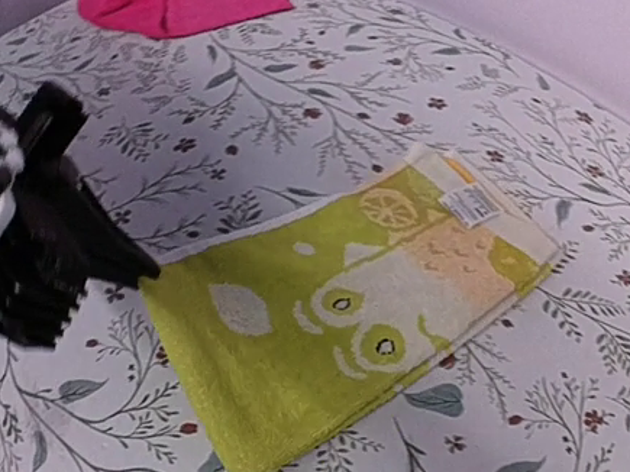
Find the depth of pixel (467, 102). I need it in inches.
It's roughly 16.1 in from the lens.

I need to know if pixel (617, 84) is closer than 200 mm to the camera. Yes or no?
no

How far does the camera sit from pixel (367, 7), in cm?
I'd estimate 51.6 cm.

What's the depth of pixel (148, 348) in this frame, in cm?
Pixel (148, 348) sits about 27.2 cm away.

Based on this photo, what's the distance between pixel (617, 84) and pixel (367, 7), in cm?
It's about 28.2 cm.

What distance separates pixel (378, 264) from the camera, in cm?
About 30.3 cm from the camera.

